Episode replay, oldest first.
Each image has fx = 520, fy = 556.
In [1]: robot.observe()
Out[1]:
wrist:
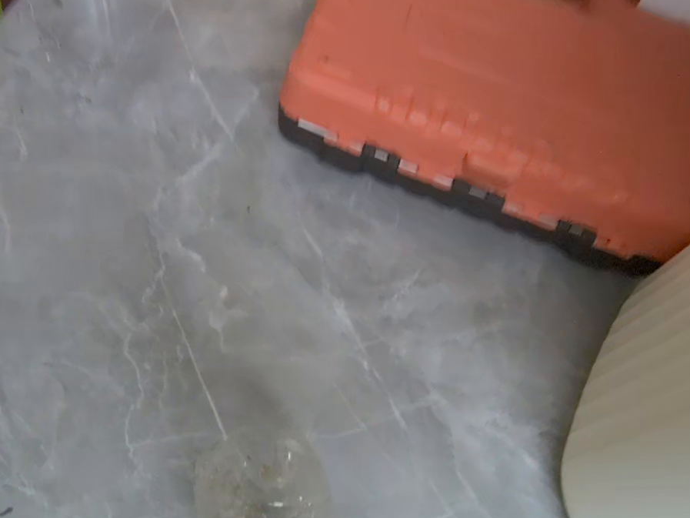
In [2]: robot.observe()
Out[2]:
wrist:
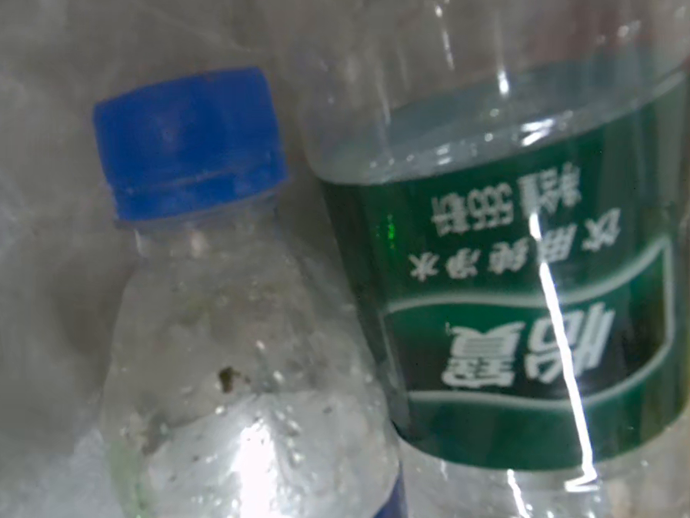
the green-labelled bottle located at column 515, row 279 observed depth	0.089 m.
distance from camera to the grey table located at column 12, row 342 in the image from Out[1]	0.247 m.
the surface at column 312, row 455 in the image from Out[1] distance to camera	0.262 m.
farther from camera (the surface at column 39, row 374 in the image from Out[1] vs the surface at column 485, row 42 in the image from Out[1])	The surface at column 485, row 42 in the image from Out[1].
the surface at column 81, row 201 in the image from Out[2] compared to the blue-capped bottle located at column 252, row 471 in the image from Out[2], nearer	The blue-capped bottle located at column 252, row 471 in the image from Out[2].
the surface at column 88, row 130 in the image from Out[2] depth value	0.104 m.
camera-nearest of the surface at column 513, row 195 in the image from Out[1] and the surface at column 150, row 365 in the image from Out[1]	The surface at column 150, row 365 in the image from Out[1].
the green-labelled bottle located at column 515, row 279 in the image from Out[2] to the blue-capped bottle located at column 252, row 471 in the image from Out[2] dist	0.052 m.
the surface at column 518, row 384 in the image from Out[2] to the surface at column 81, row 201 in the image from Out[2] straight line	0.093 m.
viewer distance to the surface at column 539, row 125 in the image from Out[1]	0.342 m.
